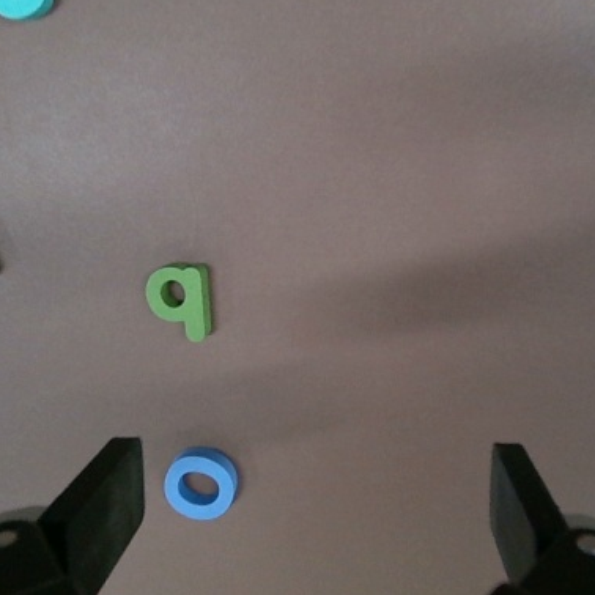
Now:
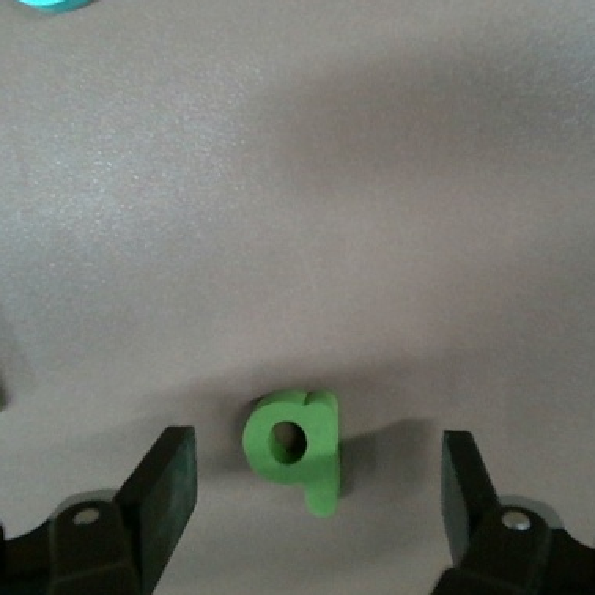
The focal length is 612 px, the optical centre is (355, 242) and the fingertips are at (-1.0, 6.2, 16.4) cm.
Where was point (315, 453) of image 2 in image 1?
[191, 300]
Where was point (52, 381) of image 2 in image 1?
[30, 256]
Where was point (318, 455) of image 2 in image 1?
[193, 302]
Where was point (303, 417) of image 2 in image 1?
[182, 278]
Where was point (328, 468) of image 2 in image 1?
[198, 310]
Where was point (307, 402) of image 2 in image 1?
[185, 268]
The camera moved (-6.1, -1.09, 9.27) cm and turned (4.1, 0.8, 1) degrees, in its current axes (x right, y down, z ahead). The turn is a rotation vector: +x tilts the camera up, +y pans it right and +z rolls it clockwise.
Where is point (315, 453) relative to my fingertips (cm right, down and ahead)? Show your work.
In image 1: (191, 300)
Lens distortion: small
Without the rotation = (191, 300) rotated by (-4.1, -0.8, -1) degrees = (182, 348)
Disparity in x = 182 - 315 = -133 px
Pixels from centre = 182 - 355 = -173 px
Depth = (focal length * move right - pixels from centre * move ahead) / disparity = (612 * (-6.1) - (-173) * 9.27) / (-133) = (-3733.2 - (-1603.71)) / (-133) = -2129.49 / (-133) = 16.0 cm
Right of the camera = (x - centre x) * depth / focal length = (315 - 355) * 16.0 / 612 = -1.0 cm
Down from the camera = (y - centre y) * depth / focal length = (453 - 242) * 16.0 / 612 = 5.5 cm
From the fingertips = (right, down, depth) - fingertips = (-1.0, 5.5, 16.0) - (-1.0, 6.2, 16.4) = (0.0, -0.7, -0.4) cm
Between the fingers? yes
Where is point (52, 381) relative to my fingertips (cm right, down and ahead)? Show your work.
In image 1: (30, 256)
Lens distortion: small
Without the rotation = (30, 256) rotated by (-4.1, -0.8, -1) degrees = (18, 306)
Disparity in y = 306 - 381 = -75 px
Pixels from centre = 306 - 242 = 64 px
Depth = (focal length * move down - pixels from centre * move ahead) / disparity = (612 * (-1.09) - 64 * 9.27) / (-75) = (-667.08 - 593.28) / (-75) = -1260.36 / (-75) = 16.8 cm
Right of the camera = (x - centre x) * depth / focal length = (52 - 355) * 16.8 / 612 = -8.3 cm
Down from the camera = (y - centre y) * depth / focal length = (381 - 242) * 16.8 / 612 = 3.8 cm
From the fingertips = (right, down, depth) - fingertips = (-8.3, 3.8, 16.8) - (-1.0, 6.2, 16.4) = (-7.3, -2.4, 0.4) cm
Between the fingers? no
